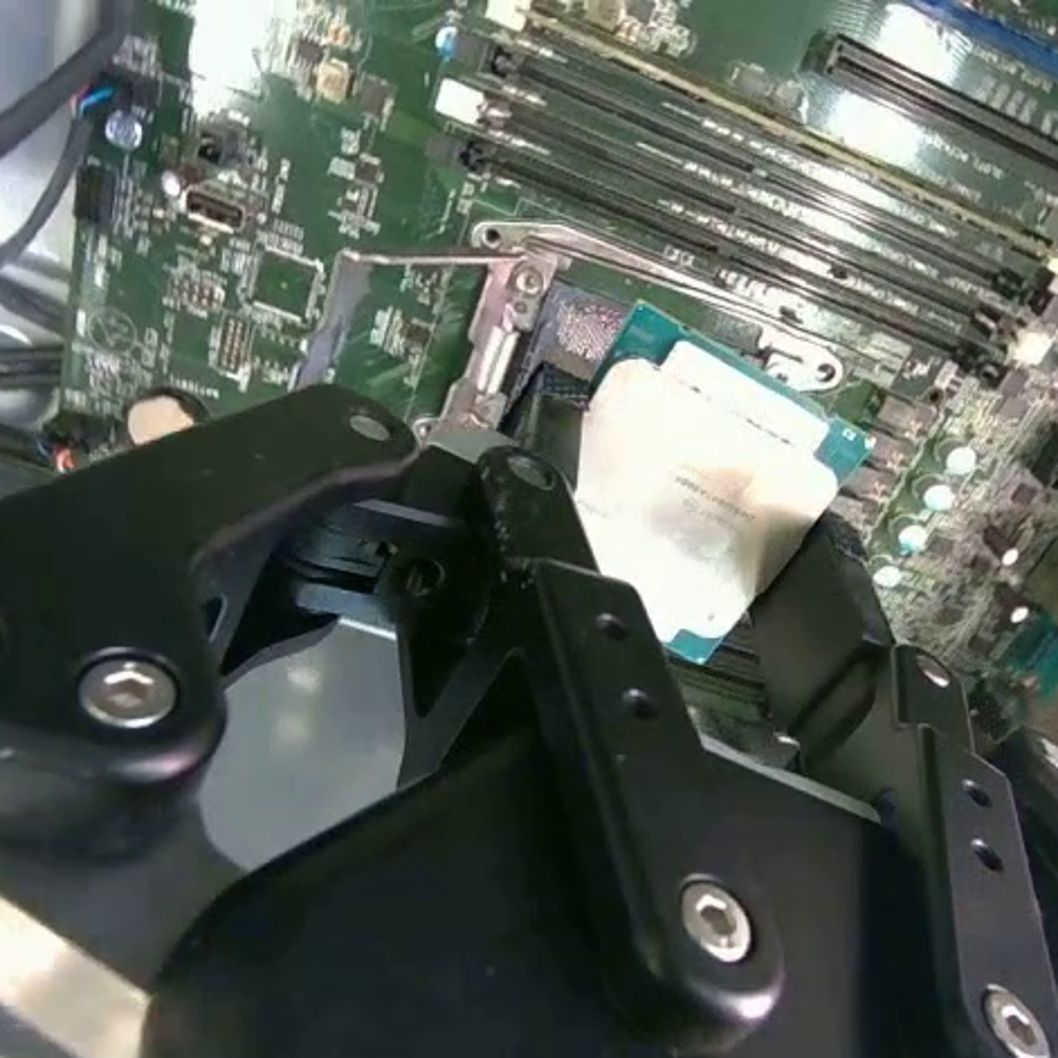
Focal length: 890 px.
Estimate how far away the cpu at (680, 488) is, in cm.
14.7
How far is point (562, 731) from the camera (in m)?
0.078
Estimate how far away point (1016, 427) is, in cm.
25.1
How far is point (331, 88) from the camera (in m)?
0.203
